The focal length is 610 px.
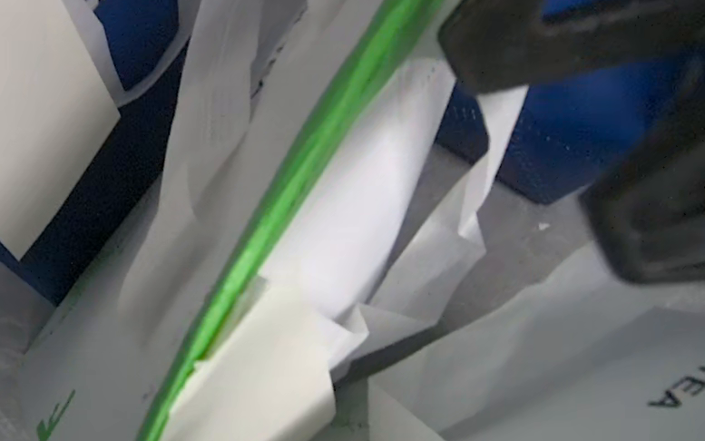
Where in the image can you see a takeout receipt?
[246,408]

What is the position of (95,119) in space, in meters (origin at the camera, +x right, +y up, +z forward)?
(-0.104, 0.040, 0.236)

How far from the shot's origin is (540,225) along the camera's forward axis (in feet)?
1.392

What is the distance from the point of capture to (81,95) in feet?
0.735

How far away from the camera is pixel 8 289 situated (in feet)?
1.074

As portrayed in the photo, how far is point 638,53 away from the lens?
0.141 m

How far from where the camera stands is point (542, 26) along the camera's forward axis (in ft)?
0.434

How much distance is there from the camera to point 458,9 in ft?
0.419

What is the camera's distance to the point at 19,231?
0.212 meters

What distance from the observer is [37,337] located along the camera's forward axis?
0.966 feet
